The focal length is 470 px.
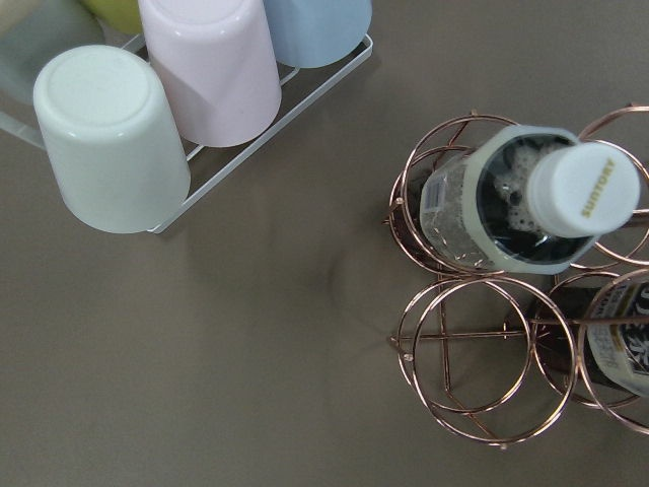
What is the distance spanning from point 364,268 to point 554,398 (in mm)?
171

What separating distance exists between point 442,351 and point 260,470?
16.3 centimetres

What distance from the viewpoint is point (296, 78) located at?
0.377 meters

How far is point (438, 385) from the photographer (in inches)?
13.96

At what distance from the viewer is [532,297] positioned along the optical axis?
35.8 cm

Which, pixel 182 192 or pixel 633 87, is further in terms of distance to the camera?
pixel 633 87

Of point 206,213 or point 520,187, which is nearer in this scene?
point 520,187

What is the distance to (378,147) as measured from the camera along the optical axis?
1.218 ft

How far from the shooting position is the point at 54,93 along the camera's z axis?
22.0 cm

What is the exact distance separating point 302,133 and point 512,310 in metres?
0.212

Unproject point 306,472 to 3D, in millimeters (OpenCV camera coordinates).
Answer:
(-14, 168, 351)

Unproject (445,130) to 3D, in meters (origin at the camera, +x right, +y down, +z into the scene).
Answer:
(0.095, -0.091, 0.371)

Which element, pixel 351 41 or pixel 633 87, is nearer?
pixel 351 41

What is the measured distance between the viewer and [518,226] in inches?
7.35

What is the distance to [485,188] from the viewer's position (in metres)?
0.193

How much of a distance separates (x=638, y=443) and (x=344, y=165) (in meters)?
0.303

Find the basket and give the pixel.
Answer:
[466, 406]

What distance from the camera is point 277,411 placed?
0.356 m
